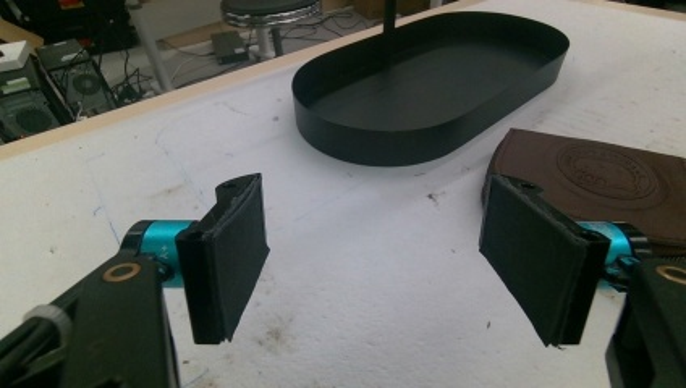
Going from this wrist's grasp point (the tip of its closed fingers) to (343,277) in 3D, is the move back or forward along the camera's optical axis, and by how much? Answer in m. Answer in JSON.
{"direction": "forward", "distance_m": 0.072}

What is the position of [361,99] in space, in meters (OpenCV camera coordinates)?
(0.017, -0.087, 0.322)

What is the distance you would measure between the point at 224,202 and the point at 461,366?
0.124 metres

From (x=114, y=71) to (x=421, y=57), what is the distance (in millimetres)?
2213

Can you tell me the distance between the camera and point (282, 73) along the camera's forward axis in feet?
1.239

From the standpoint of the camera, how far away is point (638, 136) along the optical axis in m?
0.267

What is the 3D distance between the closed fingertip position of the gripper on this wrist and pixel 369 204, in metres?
0.112

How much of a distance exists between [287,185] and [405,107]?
0.135m

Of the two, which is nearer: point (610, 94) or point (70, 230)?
point (70, 230)

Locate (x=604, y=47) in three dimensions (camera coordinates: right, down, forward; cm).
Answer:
(29.6, -16.6, 39.5)

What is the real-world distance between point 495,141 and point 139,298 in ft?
0.868

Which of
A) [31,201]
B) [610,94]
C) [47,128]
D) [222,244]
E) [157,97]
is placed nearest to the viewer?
[222,244]

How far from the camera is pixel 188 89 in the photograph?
0.362 meters

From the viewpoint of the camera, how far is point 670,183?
0.612 ft

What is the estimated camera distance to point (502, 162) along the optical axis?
20.7cm

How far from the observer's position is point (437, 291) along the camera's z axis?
0.581ft

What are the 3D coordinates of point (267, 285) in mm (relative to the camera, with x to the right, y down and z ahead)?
(-40, 48, 184)

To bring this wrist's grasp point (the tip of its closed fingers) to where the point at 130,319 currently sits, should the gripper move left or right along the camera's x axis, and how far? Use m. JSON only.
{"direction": "left", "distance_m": 0.044}

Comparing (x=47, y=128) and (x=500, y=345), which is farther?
(x=47, y=128)

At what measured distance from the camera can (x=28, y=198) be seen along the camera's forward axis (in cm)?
24.5

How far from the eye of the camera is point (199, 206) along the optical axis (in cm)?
23.1

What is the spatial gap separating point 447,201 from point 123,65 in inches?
94.12

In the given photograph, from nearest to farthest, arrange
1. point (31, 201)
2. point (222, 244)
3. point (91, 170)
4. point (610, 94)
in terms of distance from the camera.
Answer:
1. point (222, 244)
2. point (31, 201)
3. point (91, 170)
4. point (610, 94)

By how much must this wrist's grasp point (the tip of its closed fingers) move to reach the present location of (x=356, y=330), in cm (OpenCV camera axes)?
(-0.3, 5.6, 5.0)

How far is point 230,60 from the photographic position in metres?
1.970

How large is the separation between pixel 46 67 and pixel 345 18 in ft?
5.874
